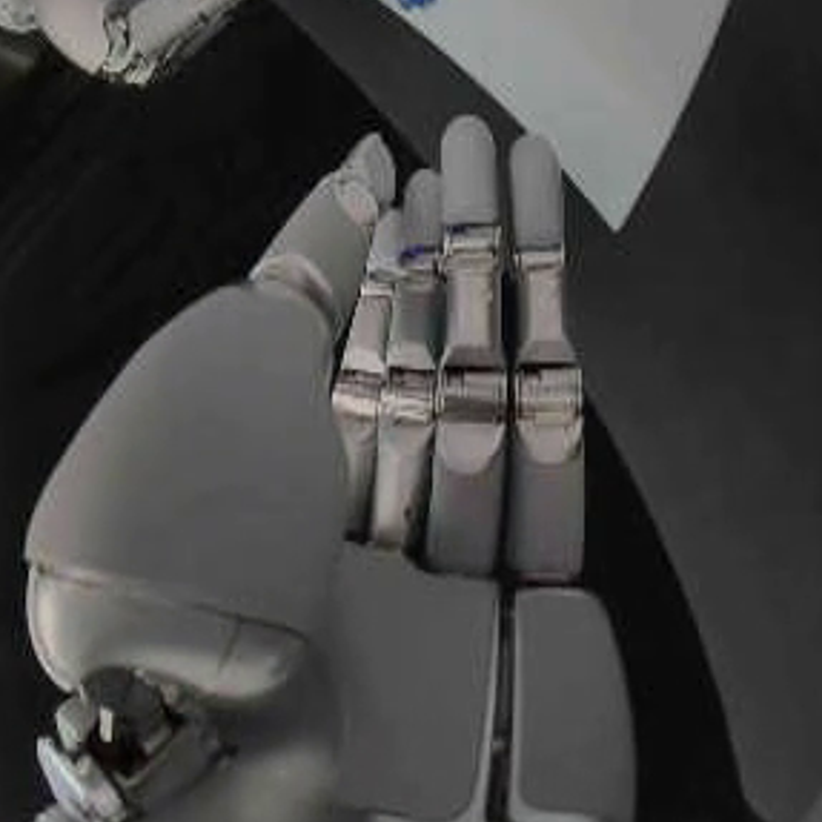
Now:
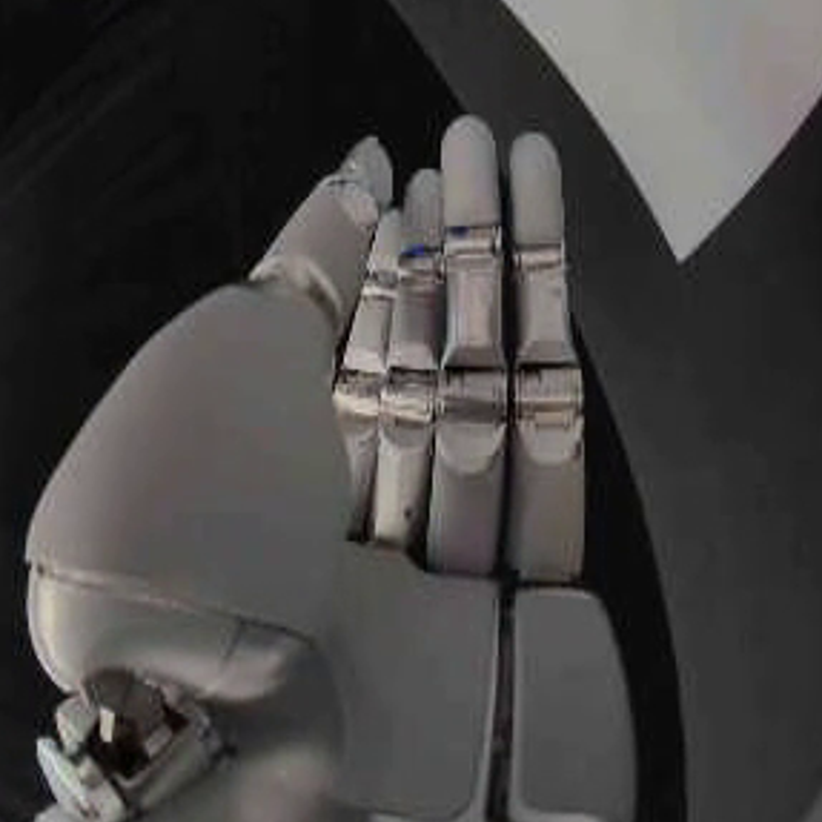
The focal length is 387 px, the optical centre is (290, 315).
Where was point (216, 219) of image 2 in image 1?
[186, 290]
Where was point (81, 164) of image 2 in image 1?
[52, 256]
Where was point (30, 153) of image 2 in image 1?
[1, 251]
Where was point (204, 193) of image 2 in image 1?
[172, 266]
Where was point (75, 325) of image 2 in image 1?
[61, 415]
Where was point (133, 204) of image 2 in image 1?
[105, 288]
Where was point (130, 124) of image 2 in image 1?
[95, 210]
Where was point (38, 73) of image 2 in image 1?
[2, 171]
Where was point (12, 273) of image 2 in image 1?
out of view
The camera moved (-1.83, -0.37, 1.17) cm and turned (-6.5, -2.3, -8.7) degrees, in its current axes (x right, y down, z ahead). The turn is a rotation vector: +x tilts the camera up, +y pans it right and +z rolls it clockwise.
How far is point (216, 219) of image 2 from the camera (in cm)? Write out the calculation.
Match in image 1: (186, 290)
Lens distortion: too large to triangulate
Estimated depth ≈ 79.5 cm
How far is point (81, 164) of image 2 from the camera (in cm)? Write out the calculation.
Match in image 1: (52, 256)
Lens distortion: too large to triangulate
Estimated depth ≈ 102.2 cm
